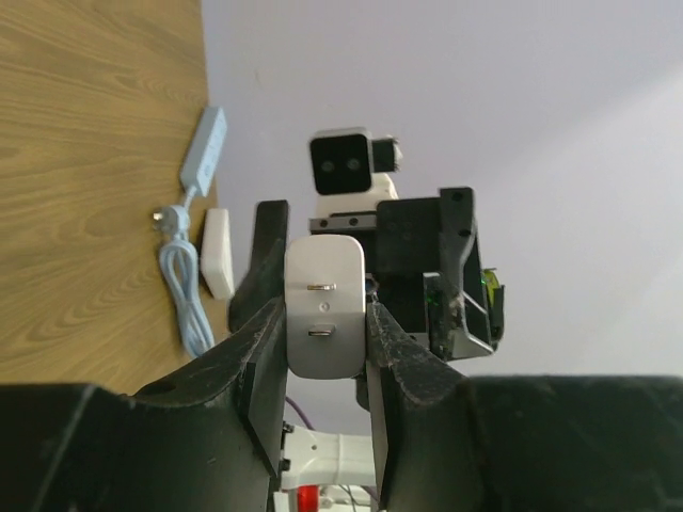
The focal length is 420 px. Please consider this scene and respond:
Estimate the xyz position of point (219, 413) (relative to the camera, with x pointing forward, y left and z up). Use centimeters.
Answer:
(6.1, 1.9, -2.2)

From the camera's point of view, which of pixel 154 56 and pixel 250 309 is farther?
pixel 154 56

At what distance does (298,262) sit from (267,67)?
2.215 feet

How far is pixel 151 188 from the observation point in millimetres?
503

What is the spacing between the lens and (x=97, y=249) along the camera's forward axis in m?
0.393

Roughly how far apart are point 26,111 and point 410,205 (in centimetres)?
29.4

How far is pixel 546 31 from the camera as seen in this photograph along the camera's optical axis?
674mm

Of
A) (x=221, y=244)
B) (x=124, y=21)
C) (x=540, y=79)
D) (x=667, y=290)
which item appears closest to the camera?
(x=124, y=21)

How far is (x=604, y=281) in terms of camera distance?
76.7 centimetres

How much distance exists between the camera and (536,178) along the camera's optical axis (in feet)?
2.397

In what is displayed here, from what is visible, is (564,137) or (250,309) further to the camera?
(564,137)

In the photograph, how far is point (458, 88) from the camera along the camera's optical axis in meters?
0.705

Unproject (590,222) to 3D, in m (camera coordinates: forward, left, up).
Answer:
(0.743, -0.441, 0.071)

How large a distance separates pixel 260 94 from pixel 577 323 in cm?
72.1

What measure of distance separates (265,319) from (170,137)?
0.519m

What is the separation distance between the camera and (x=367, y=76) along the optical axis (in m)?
0.709

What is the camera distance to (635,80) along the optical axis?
68.2 cm

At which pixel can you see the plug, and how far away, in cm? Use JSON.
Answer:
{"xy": [326, 309], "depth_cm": 13.4}
